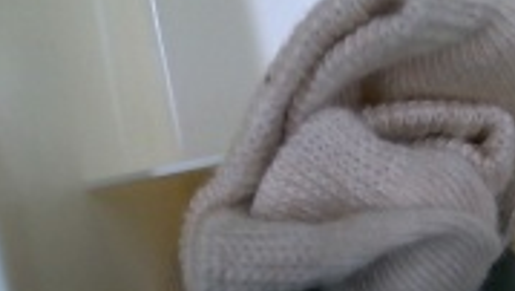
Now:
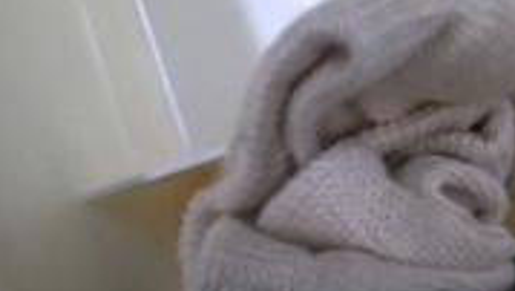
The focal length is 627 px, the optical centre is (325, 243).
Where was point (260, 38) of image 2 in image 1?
[265, 52]
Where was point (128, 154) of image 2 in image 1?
[120, 148]
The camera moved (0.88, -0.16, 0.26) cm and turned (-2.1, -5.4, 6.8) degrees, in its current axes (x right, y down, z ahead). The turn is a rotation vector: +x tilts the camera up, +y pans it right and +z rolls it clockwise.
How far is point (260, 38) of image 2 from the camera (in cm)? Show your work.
Same point in image 1: (265, 52)
Lens distortion: small
Corrected for the turn = (265, 52) rotated by (2.1, 5.4, -6.8) degrees = (300, 33)
Disparity in x = 300 − 260 = 40 px
Pixels from centre = 300 − 325 = -25 px
Depth = (focal length × move right − pixels from centre × move ahead) / disparity = (627 × 0.88 − (-25) × 0.26) / 40 = (551.76 − (-6.5)) / 40 = 558.26 / 40 = 14.0 cm
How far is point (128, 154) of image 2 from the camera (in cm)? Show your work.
Same point in image 1: (120, 148)
Lens distortion: small
Corrected for the turn = (120, 148) rotated by (2.1, 5.4, -6.8) degrees = (172, 148)
Disparity in x = 172 − 128 = 44 px
Pixels from centre = 172 − 325 = -153 px
Depth = (focal length × move right − pixels from centre × move ahead) / disparity = (627 × 0.88 − (-153) × 0.26) / 44 = (551.76 − (-39.78)) / 44 = 591.54 / 44 = 13.4 cm
